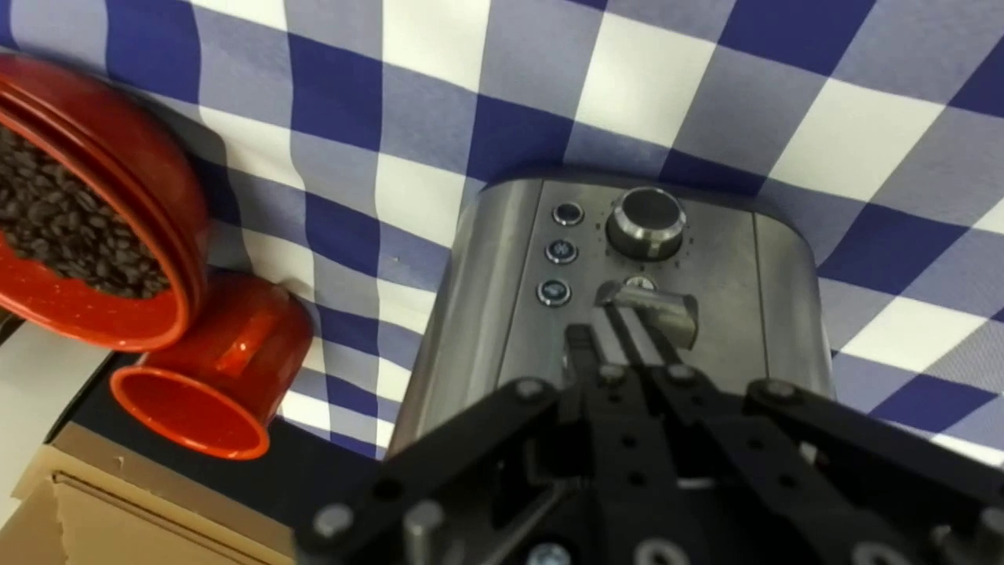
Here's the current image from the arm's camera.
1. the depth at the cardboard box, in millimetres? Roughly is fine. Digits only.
763
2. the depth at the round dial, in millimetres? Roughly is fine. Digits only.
207
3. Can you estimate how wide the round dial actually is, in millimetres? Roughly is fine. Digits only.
27
